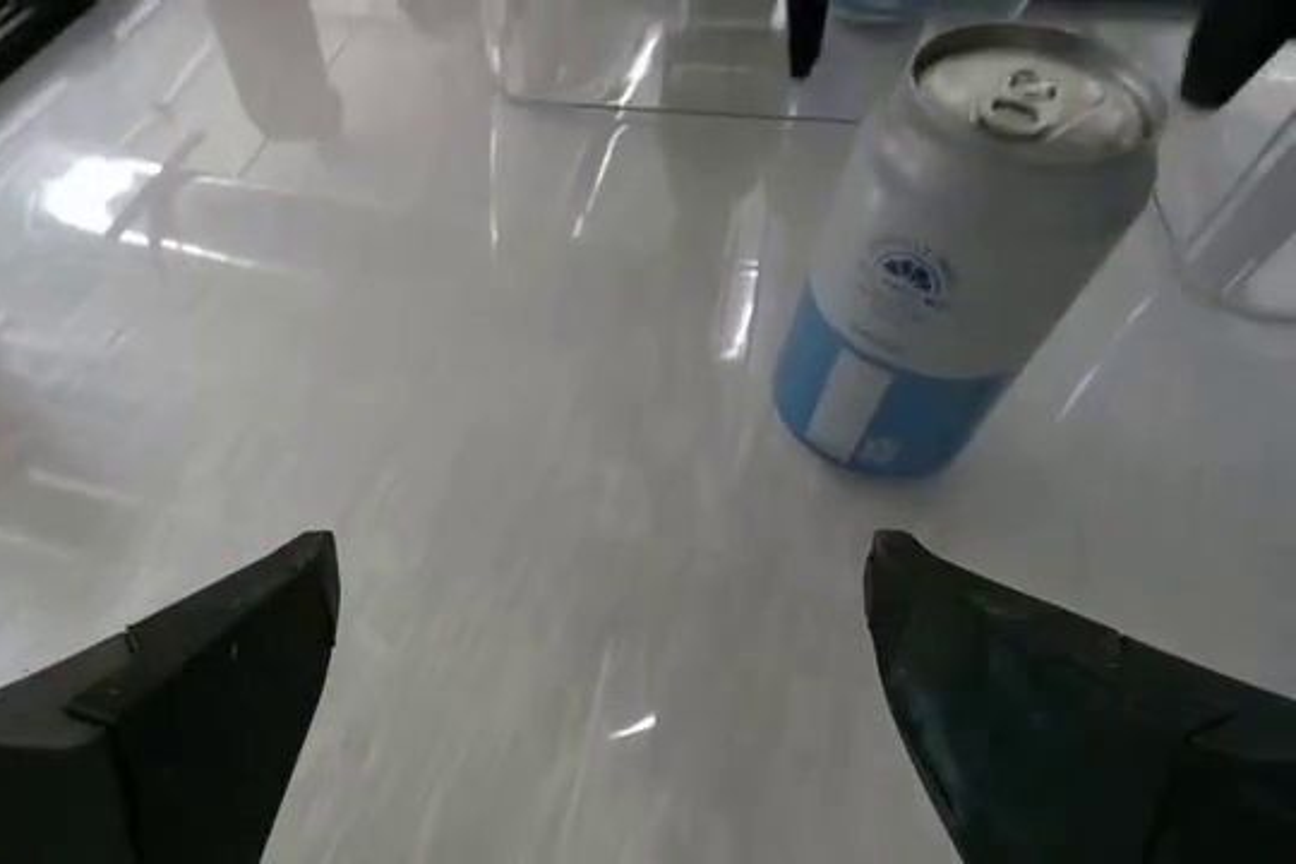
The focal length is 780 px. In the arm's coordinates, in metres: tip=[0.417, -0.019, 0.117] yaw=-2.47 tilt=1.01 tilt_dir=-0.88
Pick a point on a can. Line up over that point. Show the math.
Can: at (961, 253)
Going straight down, the gripper lands at: (589, 795)
Gap right in the picture ~ 0.088 m
Gap up in the picture ~ 0.091 m
Picture right, in the arm's axes = (cos(yaw), sin(yaw)) = (cos(-2.47), sin(-2.47)) = (-0.783, -0.622)
Picture up, in the arm's axes = (-sin(yaw), cos(yaw)) = (0.622, -0.783)
Move = gap right * picture right + gap up * picture up = 0.088 * (-0.783, -0.622) + 0.091 * (0.622, -0.783) = (-0.012, -0.126) m
Goal = tip + move = (0.417, -0.019) + (-0.012, -0.126) = (0.405, -0.145) m
Length of the move = sqrt((-0.012)**2 + (-0.126)**2) = 0.127 m
Lined up to begin with (within 0.02 m)? 0.127 >= 0.02, so no
